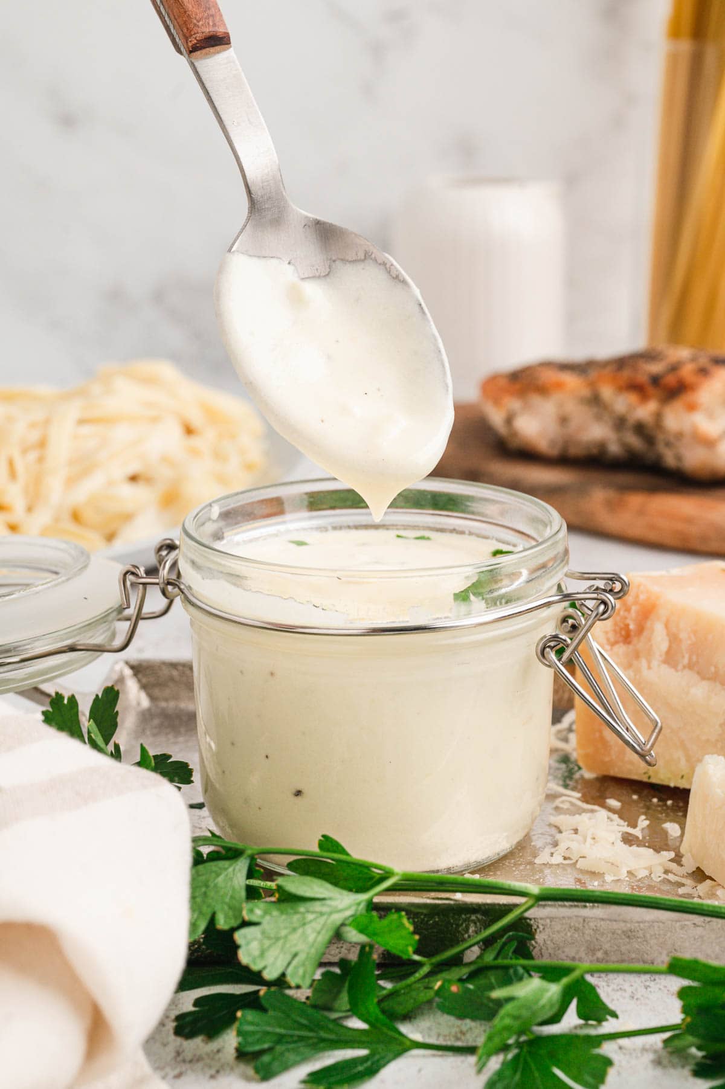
[INFO] max dimension of the wire bail clasp at (600, 660) (meters): 0.050
[INFO] the sauce on spoon at (340, 368) breadth (meters): 0.050
[INFO] longest side of the sauce on spoon at (340, 368) (meters): 0.074
[INFO] dist the parsley sprig at (107, 731) to the green parsley leaf at (295, 928) (meters): 0.094
